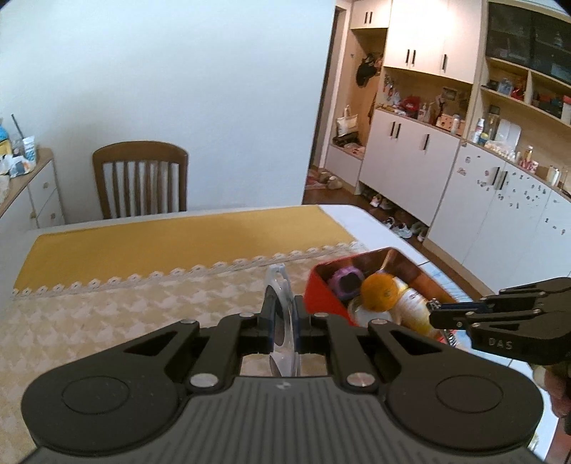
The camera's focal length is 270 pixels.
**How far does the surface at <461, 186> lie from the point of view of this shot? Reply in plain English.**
Around 167.5 cm.

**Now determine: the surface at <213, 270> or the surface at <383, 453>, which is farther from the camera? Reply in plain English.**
the surface at <213, 270>

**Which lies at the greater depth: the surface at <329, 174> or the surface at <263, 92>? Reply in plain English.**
Farther: the surface at <329, 174>

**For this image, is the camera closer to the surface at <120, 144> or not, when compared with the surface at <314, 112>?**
Yes.

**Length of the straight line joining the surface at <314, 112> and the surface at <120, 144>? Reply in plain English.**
Somewhere around 93.6 cm.

